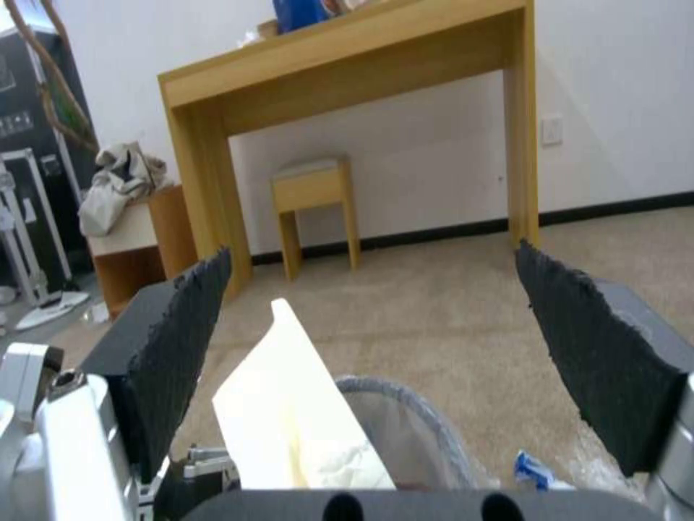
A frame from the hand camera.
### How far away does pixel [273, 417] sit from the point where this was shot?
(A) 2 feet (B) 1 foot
B

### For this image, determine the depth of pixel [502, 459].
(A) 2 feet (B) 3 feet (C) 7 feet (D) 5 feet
A

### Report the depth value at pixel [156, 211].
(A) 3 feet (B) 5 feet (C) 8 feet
B

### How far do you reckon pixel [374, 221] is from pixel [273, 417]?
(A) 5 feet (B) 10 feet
A

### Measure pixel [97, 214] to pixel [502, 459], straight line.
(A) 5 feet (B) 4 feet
A

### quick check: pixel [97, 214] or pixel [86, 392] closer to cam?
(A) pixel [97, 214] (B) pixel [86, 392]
B

